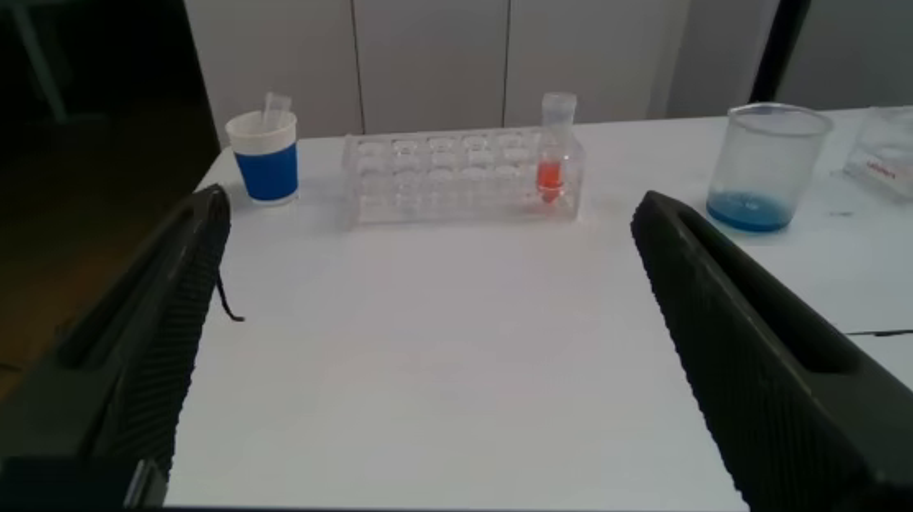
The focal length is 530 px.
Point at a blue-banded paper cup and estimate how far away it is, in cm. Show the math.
Pixel: (265, 146)
Edges: (260, 112), (263, 202)
Apparent span = sqrt((263 - 260)^2 + (202 - 112)^2) = 90 px
Real span: about 10.4 cm
Distance from the camera = focal length * real span / apparent span = 530 * 10.4 / 90 = 61.2 cm
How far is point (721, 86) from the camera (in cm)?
129.8
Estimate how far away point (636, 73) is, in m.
1.186
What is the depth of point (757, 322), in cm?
8.2
